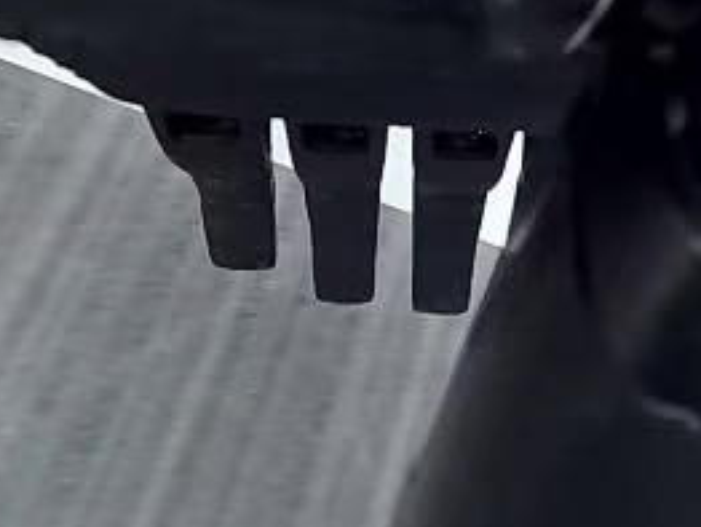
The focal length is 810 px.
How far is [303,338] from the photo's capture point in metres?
0.715

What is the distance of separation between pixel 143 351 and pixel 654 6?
2.203ft

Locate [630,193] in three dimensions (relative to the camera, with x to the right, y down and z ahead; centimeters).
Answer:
(1.9, -0.5, 5.3)

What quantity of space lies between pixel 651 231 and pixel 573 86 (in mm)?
25

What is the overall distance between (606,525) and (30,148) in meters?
0.769

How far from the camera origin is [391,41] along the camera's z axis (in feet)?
0.203

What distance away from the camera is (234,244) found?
156mm

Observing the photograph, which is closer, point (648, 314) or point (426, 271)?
point (648, 314)

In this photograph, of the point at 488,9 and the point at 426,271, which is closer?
the point at 488,9

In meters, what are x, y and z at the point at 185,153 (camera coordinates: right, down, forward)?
(-0.023, -0.016, 0.122)

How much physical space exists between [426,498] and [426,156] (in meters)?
0.054

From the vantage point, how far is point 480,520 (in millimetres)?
65

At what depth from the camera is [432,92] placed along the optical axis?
0.079 metres

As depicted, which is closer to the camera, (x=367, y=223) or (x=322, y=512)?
(x=367, y=223)

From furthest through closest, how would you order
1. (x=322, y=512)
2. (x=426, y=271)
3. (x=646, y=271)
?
(x=322, y=512) → (x=426, y=271) → (x=646, y=271)

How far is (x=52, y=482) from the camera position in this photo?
2.099ft

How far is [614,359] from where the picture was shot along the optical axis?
5.4 centimetres

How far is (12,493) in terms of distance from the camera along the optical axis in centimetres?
63.3

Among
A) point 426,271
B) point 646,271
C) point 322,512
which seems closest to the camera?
point 646,271

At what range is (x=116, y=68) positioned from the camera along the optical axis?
0.077 metres

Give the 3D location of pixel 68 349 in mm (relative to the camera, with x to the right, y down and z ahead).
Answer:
(-221, 69, 686)

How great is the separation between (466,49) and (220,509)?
0.629m
